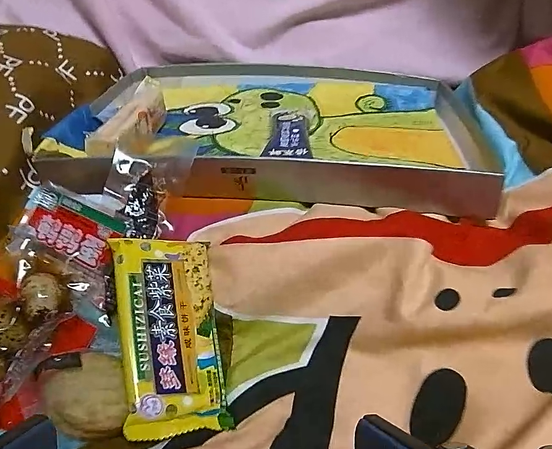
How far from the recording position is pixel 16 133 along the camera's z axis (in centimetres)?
35.7

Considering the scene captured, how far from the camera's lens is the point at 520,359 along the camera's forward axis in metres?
0.207

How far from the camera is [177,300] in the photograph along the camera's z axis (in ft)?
0.760

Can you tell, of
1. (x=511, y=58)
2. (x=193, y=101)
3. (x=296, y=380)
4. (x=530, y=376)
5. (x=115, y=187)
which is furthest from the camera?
(x=193, y=101)

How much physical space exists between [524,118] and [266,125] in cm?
23.8

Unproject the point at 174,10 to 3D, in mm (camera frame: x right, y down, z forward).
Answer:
(-109, -258, 501)

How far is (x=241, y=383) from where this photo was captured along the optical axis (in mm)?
233

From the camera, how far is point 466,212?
299 mm

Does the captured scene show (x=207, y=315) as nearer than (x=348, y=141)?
Yes

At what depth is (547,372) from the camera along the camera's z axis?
0.634 feet

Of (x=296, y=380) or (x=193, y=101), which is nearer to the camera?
(x=296, y=380)

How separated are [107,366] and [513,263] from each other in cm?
23.3

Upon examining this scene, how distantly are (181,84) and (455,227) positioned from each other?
359 millimetres

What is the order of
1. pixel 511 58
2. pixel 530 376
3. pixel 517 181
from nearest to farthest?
pixel 530 376, pixel 517 181, pixel 511 58

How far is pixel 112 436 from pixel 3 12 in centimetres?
56.5

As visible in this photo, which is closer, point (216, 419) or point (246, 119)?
point (216, 419)

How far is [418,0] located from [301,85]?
19.9 cm

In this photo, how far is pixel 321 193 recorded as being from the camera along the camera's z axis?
307mm

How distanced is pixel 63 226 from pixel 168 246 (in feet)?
0.215

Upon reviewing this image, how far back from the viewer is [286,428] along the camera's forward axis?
20.5 centimetres

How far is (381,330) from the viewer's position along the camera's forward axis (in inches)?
9.41

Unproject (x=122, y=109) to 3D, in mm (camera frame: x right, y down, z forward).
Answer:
(-133, -107, 392)

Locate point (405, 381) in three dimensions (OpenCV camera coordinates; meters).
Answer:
(0.068, 0.078, 0.222)
